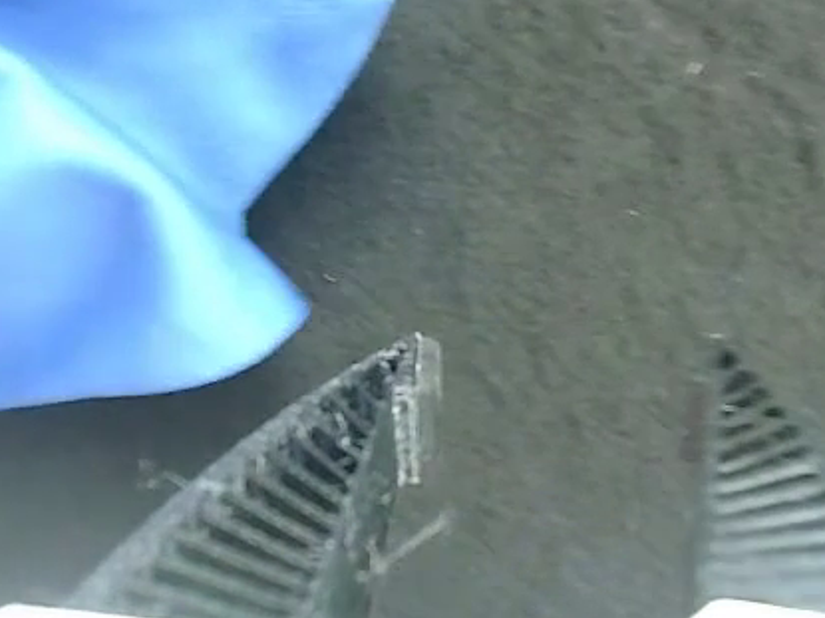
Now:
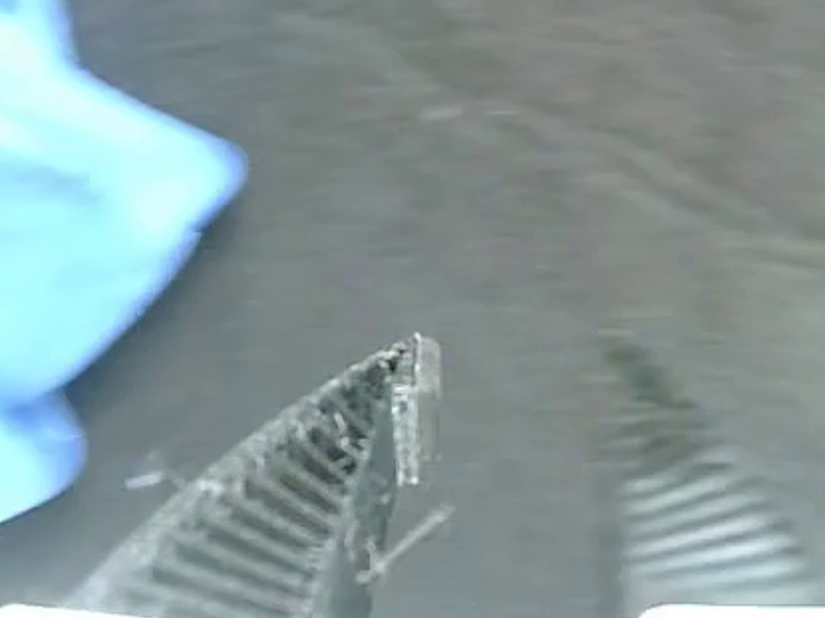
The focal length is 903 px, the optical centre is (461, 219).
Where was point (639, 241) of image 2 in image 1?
out of view
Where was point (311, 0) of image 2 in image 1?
out of view
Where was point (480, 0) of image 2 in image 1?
out of view
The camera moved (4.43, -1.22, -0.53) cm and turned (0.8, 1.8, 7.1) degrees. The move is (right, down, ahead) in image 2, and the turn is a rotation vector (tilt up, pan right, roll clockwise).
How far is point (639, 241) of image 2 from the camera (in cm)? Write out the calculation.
In image 1: out of view, so can't triangulate
Depth ~ 20.5 cm
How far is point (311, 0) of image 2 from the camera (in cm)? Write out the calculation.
In image 1: out of view, so can't triangulate
Depth ~ 21.0 cm
